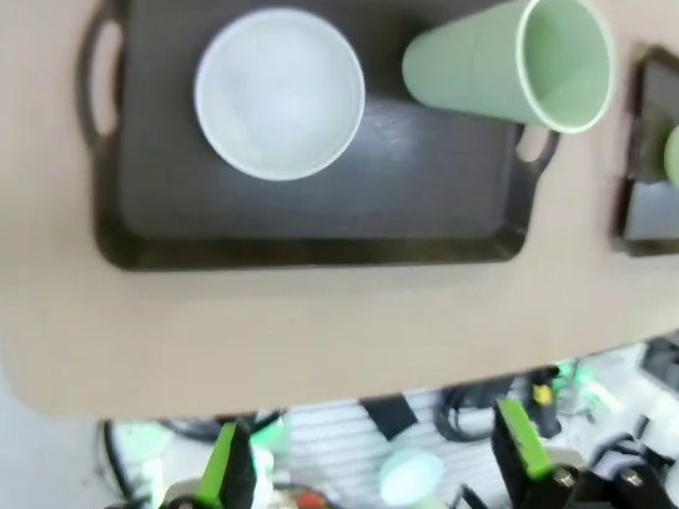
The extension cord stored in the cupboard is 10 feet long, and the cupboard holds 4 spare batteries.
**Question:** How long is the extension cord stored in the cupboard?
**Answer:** 10 feet

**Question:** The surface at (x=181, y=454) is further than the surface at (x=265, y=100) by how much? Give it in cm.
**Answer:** 18.3 cm.

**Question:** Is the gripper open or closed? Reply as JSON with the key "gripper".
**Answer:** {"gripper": "open"}

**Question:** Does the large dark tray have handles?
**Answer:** Yes, it does.

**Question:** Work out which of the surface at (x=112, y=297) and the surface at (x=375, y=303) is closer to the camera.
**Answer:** The surface at (x=112, y=297).

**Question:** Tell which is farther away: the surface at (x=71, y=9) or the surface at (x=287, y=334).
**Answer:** The surface at (x=287, y=334).

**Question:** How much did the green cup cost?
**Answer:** The photo can't show what the green cup cost.

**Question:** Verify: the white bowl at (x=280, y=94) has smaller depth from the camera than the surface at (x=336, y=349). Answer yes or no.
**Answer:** Yes.

